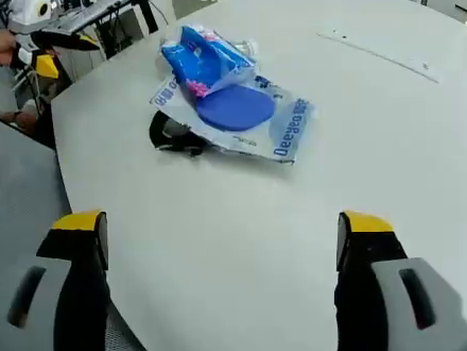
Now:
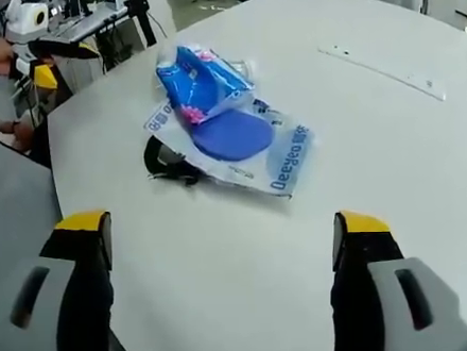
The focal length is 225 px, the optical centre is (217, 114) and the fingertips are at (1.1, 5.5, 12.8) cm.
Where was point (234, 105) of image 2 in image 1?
[237, 80]
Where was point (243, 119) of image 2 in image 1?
[246, 93]
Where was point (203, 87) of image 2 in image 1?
[207, 64]
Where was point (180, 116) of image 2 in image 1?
[186, 90]
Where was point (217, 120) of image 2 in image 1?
[220, 94]
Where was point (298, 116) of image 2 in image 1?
[298, 91]
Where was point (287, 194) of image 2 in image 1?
[289, 159]
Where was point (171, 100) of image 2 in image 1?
[176, 76]
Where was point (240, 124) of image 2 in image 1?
[243, 98]
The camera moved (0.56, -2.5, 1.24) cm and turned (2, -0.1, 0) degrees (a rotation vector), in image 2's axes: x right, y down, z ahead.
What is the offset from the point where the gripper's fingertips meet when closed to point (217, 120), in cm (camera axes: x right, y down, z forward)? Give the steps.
Same point in image 1: (220, 94)
Lens distortion: small
Corrected for the turn = (220, 94) rotated by (-2, 0.1, 0) degrees = (220, 102)
Parallax in y = 102 - 120 = -18 px
Pixels from centre = 102 - 114 = -12 px
Depth = (focal length · move down - pixels from centre · move ahead) / parallax = (225 · (-2.5) - (-12) · 1.24) / (-18) = (-562.5 - (-14.88)) / (-18) = -547.62 / (-18) = 30.4 cm
Right of the camera = (x - centre x) · depth / focal length = (217 - 217) · 30.4 / 225 = 0.0 cm
Down from the camera = (y - centre y) · depth / focal length = (120 - 114) · 30.4 / 225 = 0.8 cm
From the fingertips = (right, down, depth) - fingertips = (0.0, 0.8, 30.4) - (1.1, 5.5, 12.8) = (-1.1, -4.7, 17.6) cm
Would closing now pinch that exact spot? no
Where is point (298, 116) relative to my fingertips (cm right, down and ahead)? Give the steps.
Same point in image 1: (298, 91)
Lens distortion: too large to triangulate
Depth ≈ 31.5 cm
Right of the camera ≈ 12.0 cm
Down from the camera ≈ 0.3 cm
From the fingertips = (right, down, depth) - fingertips = (12.0, 0.3, 31.5) - (1.1, 5.5, 12.8) = (10.9, -5.2, 18.7) cm
Would closing now pinch that exact spot? no
